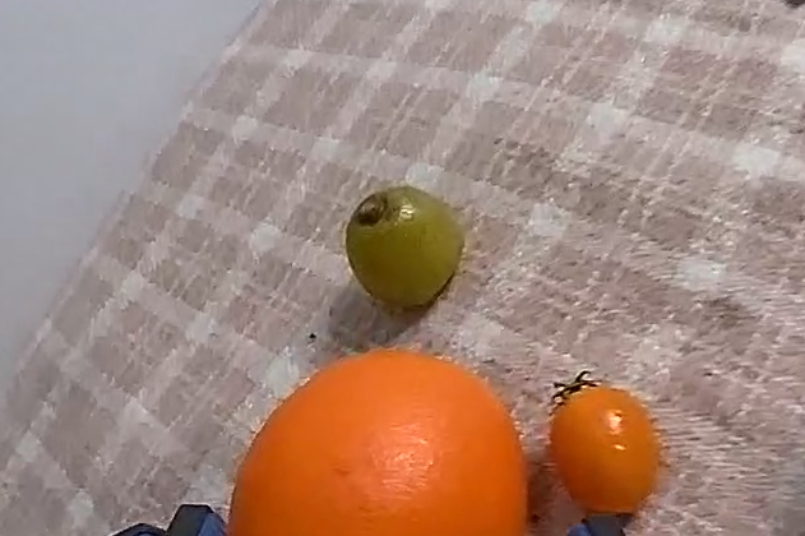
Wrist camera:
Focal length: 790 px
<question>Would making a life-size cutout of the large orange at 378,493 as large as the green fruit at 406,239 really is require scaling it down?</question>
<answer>Yes</answer>
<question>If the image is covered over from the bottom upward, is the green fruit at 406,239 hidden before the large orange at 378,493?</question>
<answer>No</answer>
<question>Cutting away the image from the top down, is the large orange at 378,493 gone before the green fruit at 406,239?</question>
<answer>No</answer>
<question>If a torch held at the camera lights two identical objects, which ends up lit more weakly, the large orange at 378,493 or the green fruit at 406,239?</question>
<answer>The green fruit</answer>
